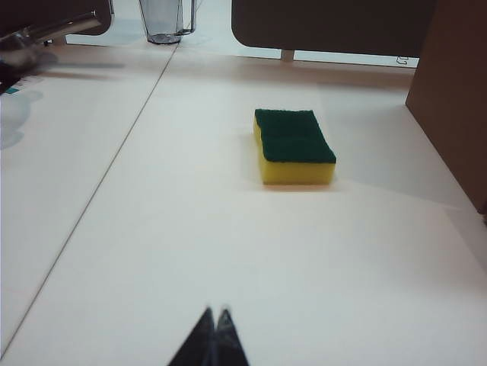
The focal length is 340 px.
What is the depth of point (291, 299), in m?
0.239
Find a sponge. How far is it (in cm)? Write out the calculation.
Location: (297, 155)
Endpoints: (259, 146), (328, 146)
Span in pixels = 328 - 259 = 69 px
Real span ≈ 7.0 cm
Distance = focal length × real span / span in pixels = 340 × 7.0 / 69 = 34.5 cm
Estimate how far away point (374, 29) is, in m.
0.574
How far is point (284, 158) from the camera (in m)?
0.324
